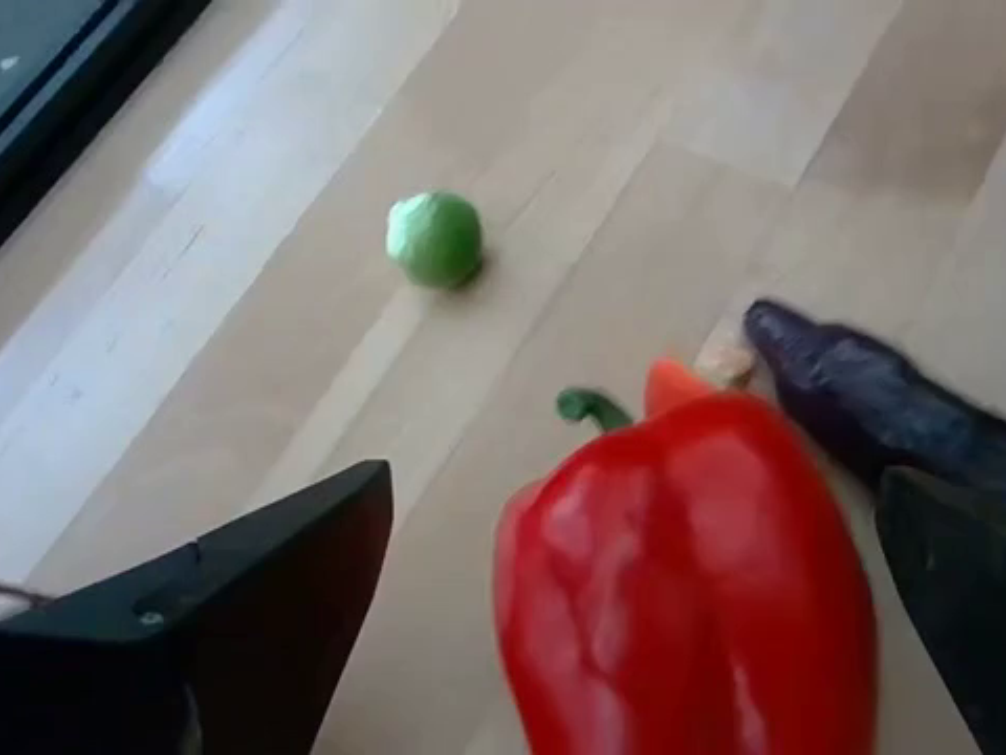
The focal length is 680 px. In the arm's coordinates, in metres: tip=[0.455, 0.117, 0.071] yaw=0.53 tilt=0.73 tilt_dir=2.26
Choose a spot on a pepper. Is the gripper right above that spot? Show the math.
Pepper: at (692, 577)
Where the gripper would land: (638, 514)
Gap right in the image ≈ 0.009 m
Gap up in the image ≈ -0.011 m
Image right, in the arm's axes = (cos(yaw), sin(yaw)) = (cos(0.53), sin(0.53)) = (0.863, 0.506)
Image up, in the arm's axes = (-sin(yaw), cos(yaw)) = (-0.506, 0.863)
Move = gap right × image right + gap up × image up = 0.009 × (0.863, 0.506) + (-0.011) × (-0.506, 0.863) = (0.013, -0.005) m
Target = tip + move = (0.455, 0.117) + (0.013, -0.005) = (0.468, 0.112) m
Length of the move = √(0.013² + (-0.005)²) = 0.014 m
Lined up (within 0.02 m)? 0.014 < 0.02, so yes
